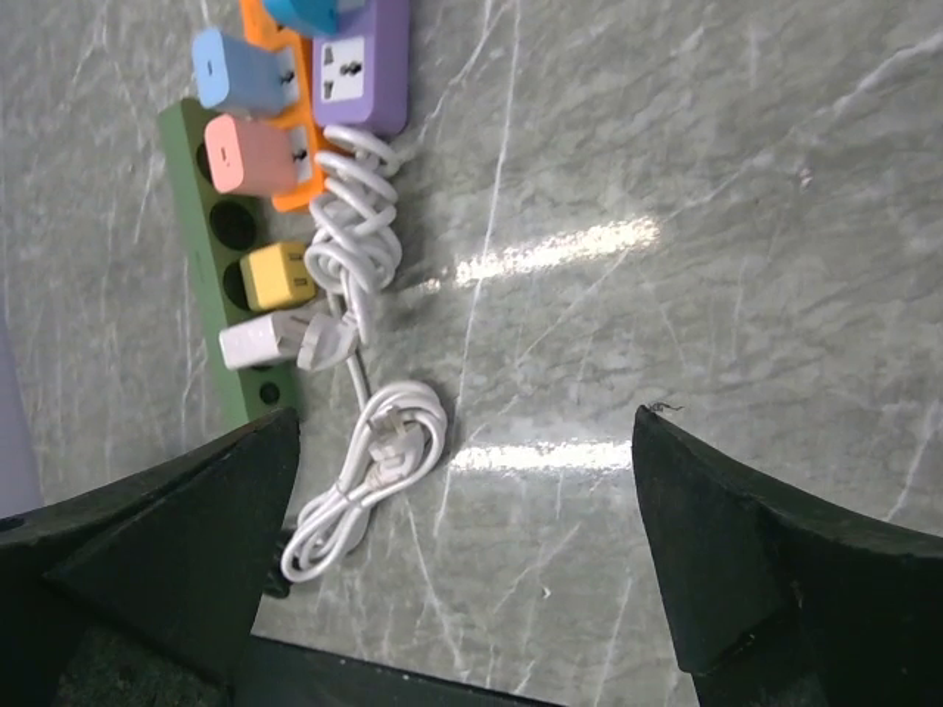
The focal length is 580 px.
<question>If someone said the camera shows the yellow plug on the gripper's left, would you agree or disagree?
A) disagree B) agree</question>
<answer>B</answer>
<question>Would someone who claims the orange power strip @ column 263, row 33 lies left of the image centre be mistaken?
A) no B) yes</question>
<answer>A</answer>
<question>Suppose the yellow plug were carried across to the other side of the gripper. Would the gripper then be to the left of it, as the camera sees it?
A) no B) yes</question>
<answer>B</answer>
<question>Should an alarm that triggers when the orange power strip @ column 263, row 33 is right of the gripper in the camera view stay silent?
A) yes B) no</question>
<answer>A</answer>
